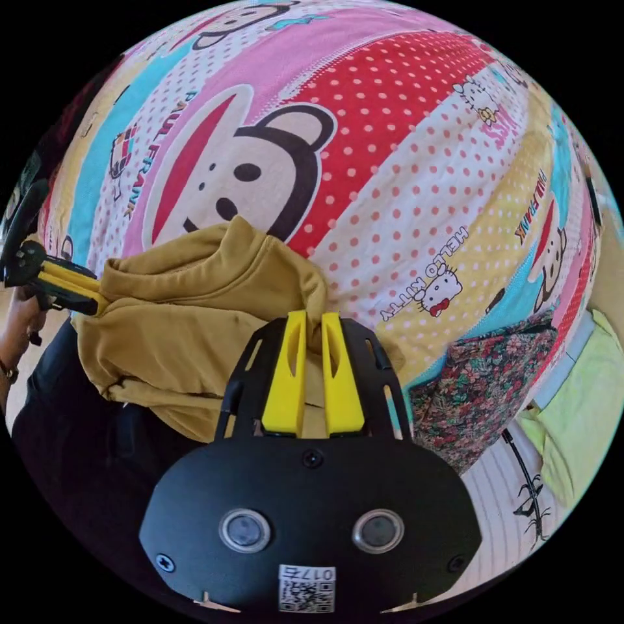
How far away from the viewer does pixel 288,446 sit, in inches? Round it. 2 inches.
